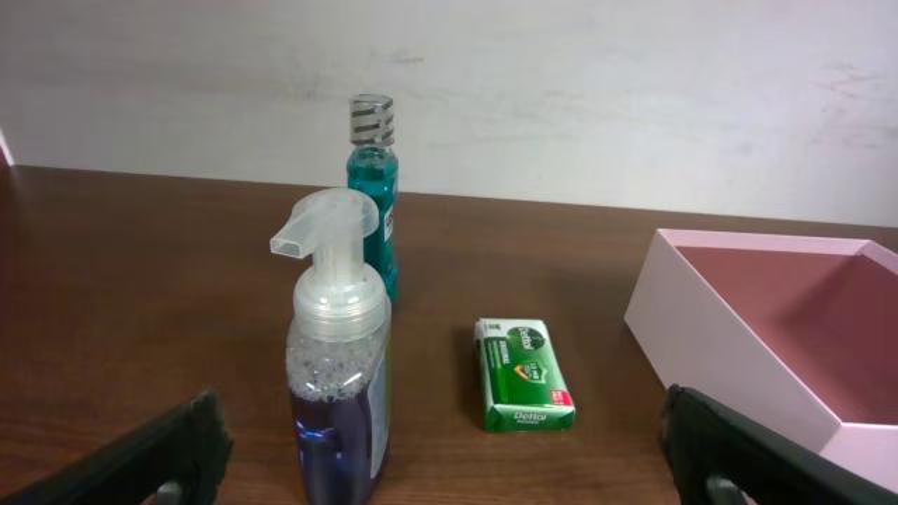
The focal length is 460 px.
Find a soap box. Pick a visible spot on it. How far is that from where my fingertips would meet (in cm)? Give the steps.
Where the fingertips would meet: pixel (445, 414), depth ≈ 9.5 cm
Soap box: pixel (528, 404), depth ≈ 28.8 cm
Forward = object depth - fingertip depth = 28.8 - 9.5 = 19.3 cm
Right of the fingertips ≈ 5.0 cm
Down from the fingertips ≈ 6.2 cm
Straight-line distance = √(forward² + right² + down²) = √(19.3² + 5.0² + 6.2²) = 20.9 cm
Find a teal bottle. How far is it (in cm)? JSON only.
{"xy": [372, 166], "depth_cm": 32.9}
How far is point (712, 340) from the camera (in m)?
0.29
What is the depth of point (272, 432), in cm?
28.6
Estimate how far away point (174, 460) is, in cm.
7.7
